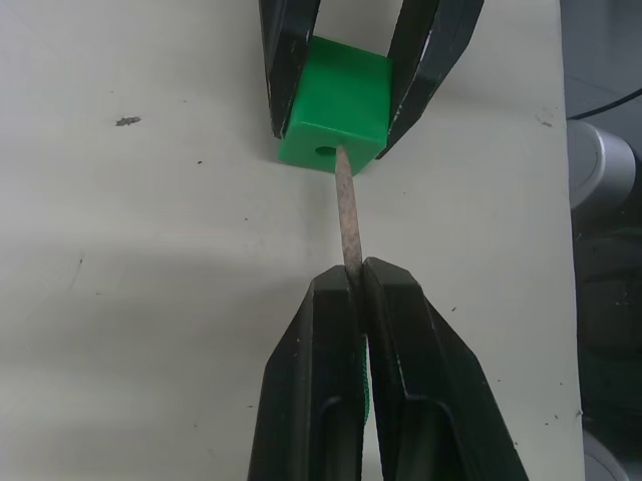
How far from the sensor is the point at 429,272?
0.13m

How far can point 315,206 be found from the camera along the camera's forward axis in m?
0.13

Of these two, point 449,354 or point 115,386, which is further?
point 115,386

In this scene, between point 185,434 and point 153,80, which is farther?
point 153,80

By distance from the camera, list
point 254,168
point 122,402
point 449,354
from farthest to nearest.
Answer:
point 254,168, point 122,402, point 449,354

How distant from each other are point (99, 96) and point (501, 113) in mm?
143

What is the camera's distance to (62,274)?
107 millimetres

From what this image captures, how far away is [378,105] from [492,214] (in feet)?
0.20

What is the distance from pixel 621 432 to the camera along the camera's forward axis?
0.26m

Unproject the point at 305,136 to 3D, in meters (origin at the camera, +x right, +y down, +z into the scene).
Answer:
(-0.004, -0.028, 0.110)

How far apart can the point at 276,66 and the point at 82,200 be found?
67 mm

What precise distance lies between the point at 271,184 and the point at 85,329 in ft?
0.22

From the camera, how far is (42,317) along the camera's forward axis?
103 millimetres

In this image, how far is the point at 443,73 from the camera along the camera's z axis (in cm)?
10.5

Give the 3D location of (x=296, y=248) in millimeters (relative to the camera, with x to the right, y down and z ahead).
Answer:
(-7, 3, 122)

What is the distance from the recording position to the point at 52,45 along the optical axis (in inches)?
4.81

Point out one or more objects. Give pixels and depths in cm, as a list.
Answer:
- green block [336, 99]: 10.7 cm

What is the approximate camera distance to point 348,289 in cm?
7.9
